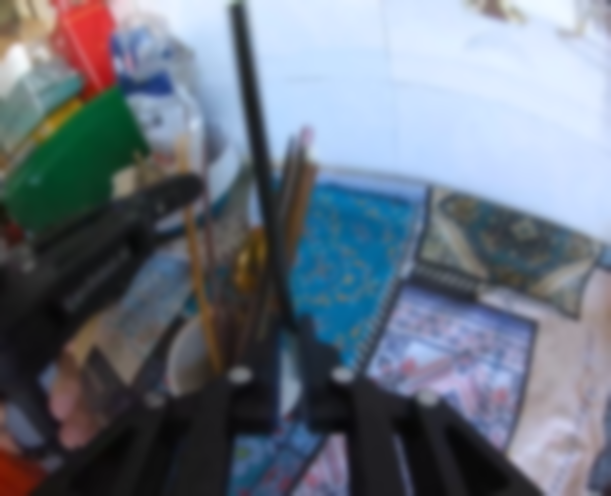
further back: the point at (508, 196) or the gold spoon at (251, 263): the point at (508, 196)
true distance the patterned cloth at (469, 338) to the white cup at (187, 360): 0.263 meters
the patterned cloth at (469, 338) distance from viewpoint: 0.228 meters
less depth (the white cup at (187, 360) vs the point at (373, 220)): the white cup at (187, 360)
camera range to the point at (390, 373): 0.228 meters
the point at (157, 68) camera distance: 0.197 meters
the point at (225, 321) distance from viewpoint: 0.196 meters
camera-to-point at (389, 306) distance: 0.268 meters
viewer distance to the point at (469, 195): 0.262 meters
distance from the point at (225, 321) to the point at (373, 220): 0.225 meters
